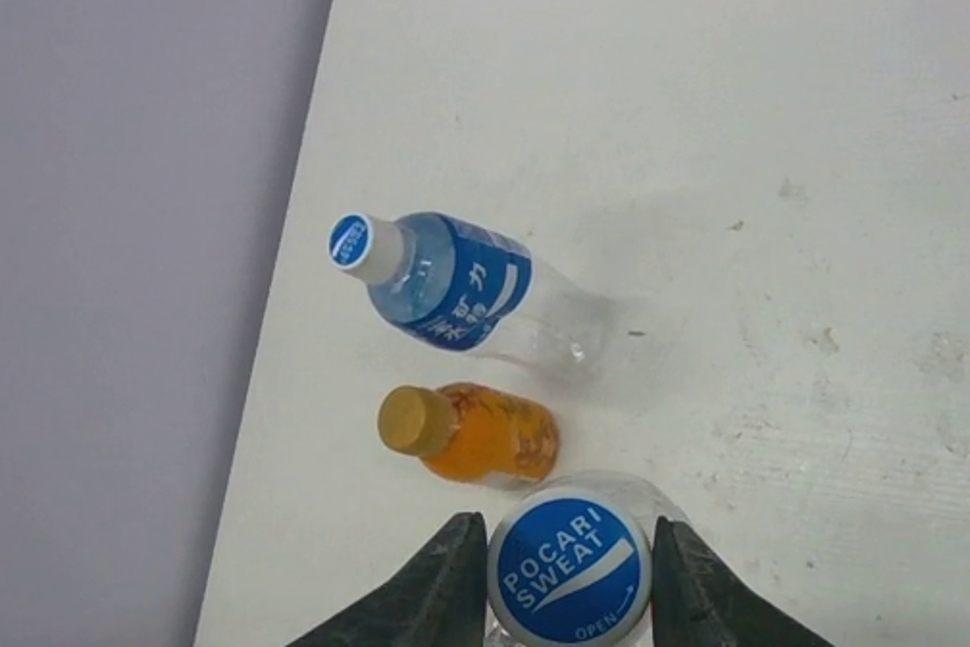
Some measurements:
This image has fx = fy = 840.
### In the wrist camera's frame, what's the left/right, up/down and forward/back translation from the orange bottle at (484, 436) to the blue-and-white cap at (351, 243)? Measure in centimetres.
left 4.9 cm / up 9.2 cm / back 11.5 cm

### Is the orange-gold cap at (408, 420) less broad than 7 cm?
yes

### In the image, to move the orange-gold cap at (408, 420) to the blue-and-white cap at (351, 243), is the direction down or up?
up

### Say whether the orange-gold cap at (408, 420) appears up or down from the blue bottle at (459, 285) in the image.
down

